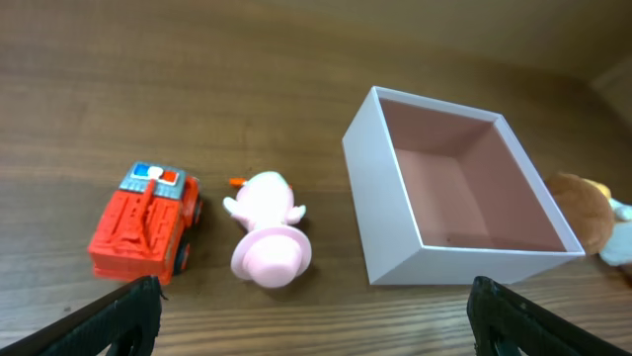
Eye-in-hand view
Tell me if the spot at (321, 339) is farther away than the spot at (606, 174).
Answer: Nope.
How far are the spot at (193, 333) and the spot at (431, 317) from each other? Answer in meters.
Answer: 0.221 meters.
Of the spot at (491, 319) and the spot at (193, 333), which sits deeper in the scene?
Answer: The spot at (193, 333).
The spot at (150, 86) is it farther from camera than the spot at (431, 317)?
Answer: Yep.
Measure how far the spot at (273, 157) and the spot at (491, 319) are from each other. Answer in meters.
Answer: 0.307 meters.
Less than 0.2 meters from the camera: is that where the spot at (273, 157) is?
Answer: Nope.
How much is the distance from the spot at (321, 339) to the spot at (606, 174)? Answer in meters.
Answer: 0.655 meters.
